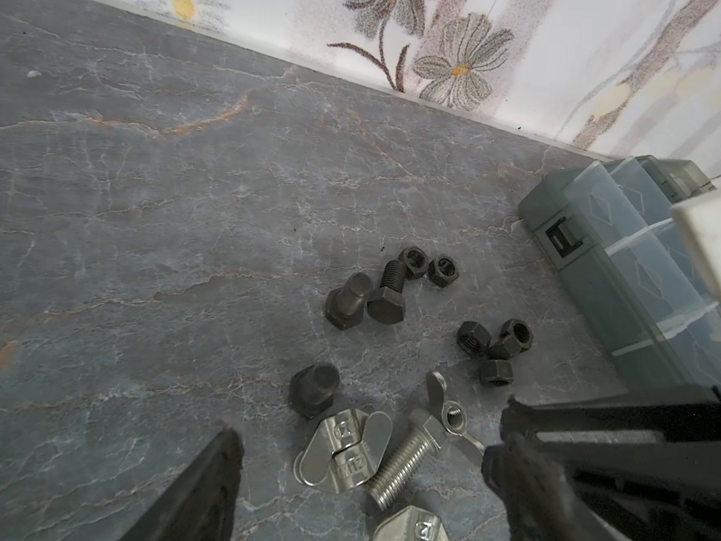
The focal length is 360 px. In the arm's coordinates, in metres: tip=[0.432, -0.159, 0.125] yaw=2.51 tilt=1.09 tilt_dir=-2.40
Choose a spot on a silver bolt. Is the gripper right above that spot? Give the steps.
Silver bolt: pixel (402, 463)
Where the gripper would land: (290, 475)
Offset right in the image ≈ 0.056 m
Offset up in the image ≈ 0.005 m
Image right, in the arm's axes = (cos(yaw), sin(yaw)) = (cos(2.51), sin(2.51)) = (-0.807, 0.590)
Image up, in the arm's axes = (-sin(yaw), cos(yaw)) = (-0.590, -0.807)
Move = offset right × image right + offset up × image up = 0.056 × (-0.807, 0.590) + 0.005 × (-0.590, -0.807) = (-0.048, 0.029) m
New position = tip + move = (0.432, -0.159) + (-0.048, 0.029) = (0.384, -0.130) m
Distance to move = √((-0.048)² + 0.029²) = 0.056 m
Lined up (within 0.02 m)? 0.056 ≥ 0.02, so no
